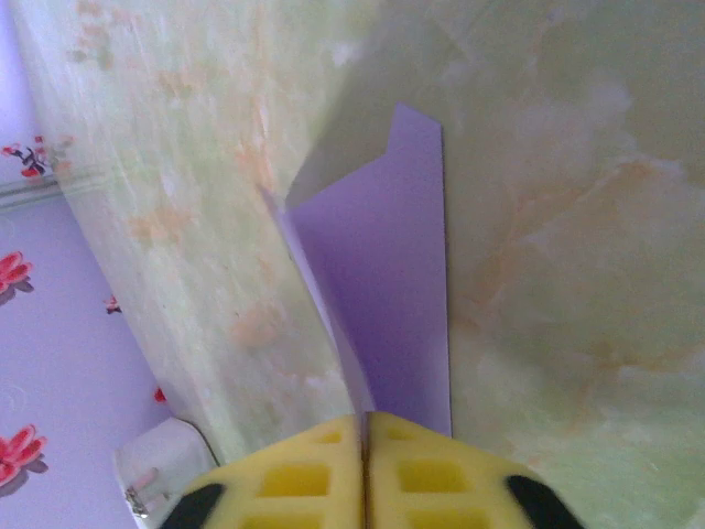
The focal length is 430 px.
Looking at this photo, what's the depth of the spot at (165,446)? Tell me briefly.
In this image, the depth of the spot at (165,446) is roughly 50.1 centimetres.

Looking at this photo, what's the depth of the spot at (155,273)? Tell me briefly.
In this image, the depth of the spot at (155,273) is roughly 37.3 centimetres.

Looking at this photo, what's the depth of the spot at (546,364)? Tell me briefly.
In this image, the depth of the spot at (546,364) is roughly 9.9 centimetres.

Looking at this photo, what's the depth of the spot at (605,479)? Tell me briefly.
In this image, the depth of the spot at (605,479) is roughly 9.8 centimetres.

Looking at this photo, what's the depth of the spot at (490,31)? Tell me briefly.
In this image, the depth of the spot at (490,31) is roughly 8.0 centimetres.

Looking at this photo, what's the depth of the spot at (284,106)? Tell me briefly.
In this image, the depth of the spot at (284,106) is roughly 13.8 centimetres.

